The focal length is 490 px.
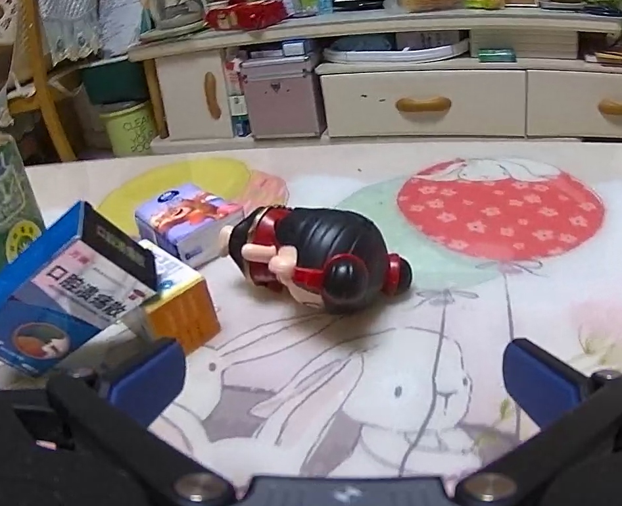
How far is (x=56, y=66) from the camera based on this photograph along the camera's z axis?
1488mm

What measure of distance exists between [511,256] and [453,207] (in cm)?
6.7

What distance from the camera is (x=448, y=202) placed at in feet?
1.065

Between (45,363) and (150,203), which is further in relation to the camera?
(150,203)

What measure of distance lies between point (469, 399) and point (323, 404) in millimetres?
62

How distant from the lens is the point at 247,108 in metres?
1.360

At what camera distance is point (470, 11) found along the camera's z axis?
1.112 meters

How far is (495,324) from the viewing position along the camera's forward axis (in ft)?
0.736

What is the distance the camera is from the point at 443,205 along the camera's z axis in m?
0.324

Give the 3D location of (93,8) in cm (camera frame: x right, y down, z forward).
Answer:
(-80.1, -85.9, 147.5)

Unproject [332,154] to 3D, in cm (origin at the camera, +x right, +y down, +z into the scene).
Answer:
(1.8, -8.5, 42.2)

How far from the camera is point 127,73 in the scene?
1.480 metres

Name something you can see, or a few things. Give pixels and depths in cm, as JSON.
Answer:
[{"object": "orange-edged box", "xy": [182, 299], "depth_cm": 23.0}]

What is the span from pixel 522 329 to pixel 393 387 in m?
0.070

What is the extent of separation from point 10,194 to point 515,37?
1.205m

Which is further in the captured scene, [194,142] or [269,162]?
[194,142]

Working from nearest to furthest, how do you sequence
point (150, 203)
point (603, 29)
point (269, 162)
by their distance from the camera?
1. point (150, 203)
2. point (269, 162)
3. point (603, 29)

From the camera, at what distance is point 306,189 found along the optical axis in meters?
0.374
